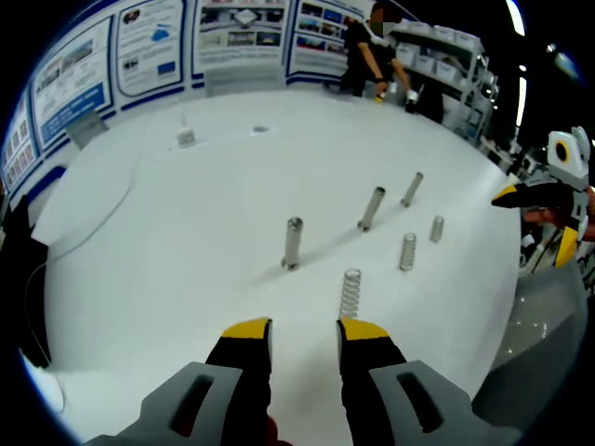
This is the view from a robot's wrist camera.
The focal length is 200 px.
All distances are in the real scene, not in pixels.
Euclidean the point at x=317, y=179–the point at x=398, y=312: 21.0 cm.
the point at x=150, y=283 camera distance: 14.7 cm.
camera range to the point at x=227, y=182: 26.1 cm.
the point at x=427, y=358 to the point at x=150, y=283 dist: 27.5 cm.
